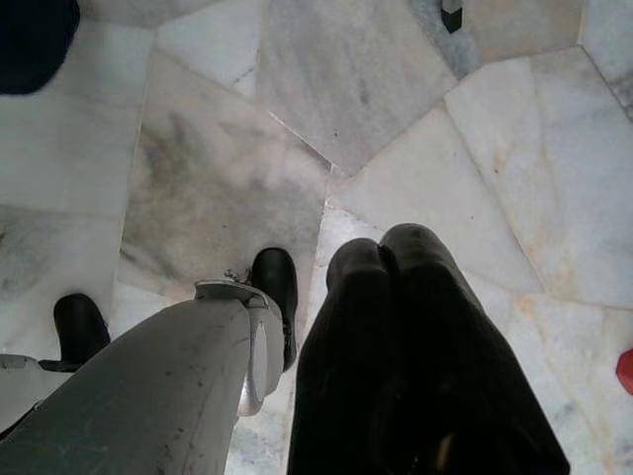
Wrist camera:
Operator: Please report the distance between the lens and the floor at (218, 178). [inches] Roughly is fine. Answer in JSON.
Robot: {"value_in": 25}
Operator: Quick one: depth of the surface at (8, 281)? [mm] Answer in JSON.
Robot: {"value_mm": 641}
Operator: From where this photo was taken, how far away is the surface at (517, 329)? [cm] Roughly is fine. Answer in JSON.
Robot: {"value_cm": 67}
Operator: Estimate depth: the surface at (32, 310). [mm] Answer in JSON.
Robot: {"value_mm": 644}
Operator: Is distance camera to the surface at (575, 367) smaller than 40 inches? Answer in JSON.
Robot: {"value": true}
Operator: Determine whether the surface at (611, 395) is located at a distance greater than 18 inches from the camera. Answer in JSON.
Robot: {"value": true}
